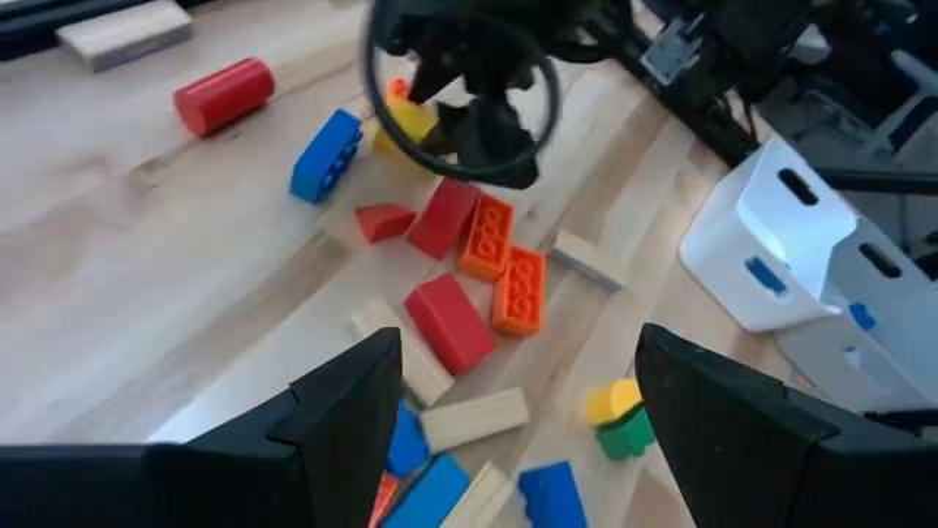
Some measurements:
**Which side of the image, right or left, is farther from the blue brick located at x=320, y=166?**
Right

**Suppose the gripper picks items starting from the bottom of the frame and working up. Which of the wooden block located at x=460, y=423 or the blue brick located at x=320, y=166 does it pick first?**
The wooden block

